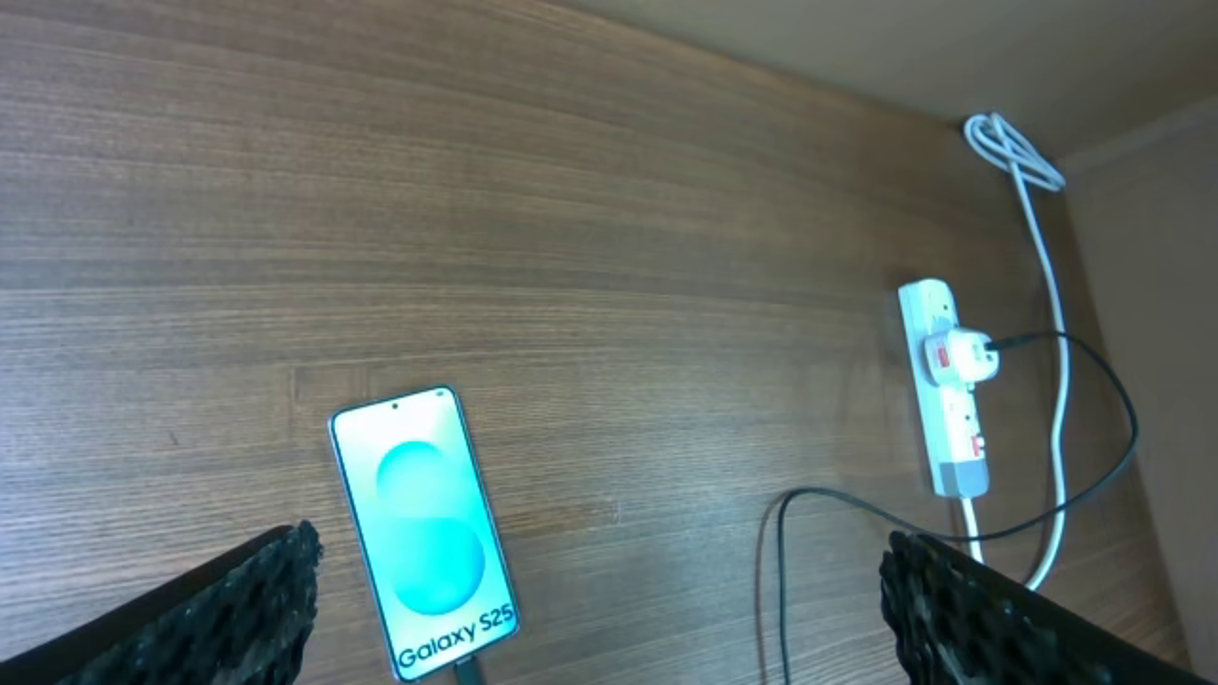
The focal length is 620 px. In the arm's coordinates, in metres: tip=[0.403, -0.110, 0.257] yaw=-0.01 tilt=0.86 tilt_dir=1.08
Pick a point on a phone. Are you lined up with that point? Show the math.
Phone: pixel (423, 537)
Spot straight below the gripper: (365, 532)
Error right in the picture ≈ 0.029 m
Error up in the picture ≈ -0.003 m
Picture right, in the arm's axes = (cos(yaw), sin(yaw)) = (cos(-0.01), sin(-0.01)) = (1.000, -0.010)
Picture up, in the arm's axes = (-sin(yaw), cos(yaw)) = (0.010, 1.000)
Move = error right × picture right + error up × picture up = 0.029 × (1.000, -0.010) + (-0.003) × (0.010, 1.000) = (0.029, -0.003) m
Goal = tip + move = (0.403, -0.110) + (0.029, -0.003) = (0.432, -0.113) m
Distance to move = √(0.029² + (-0.003)²) = 0.029 m
Lined up (within 0.02 m)? 0.029 ≥ 0.02, so no
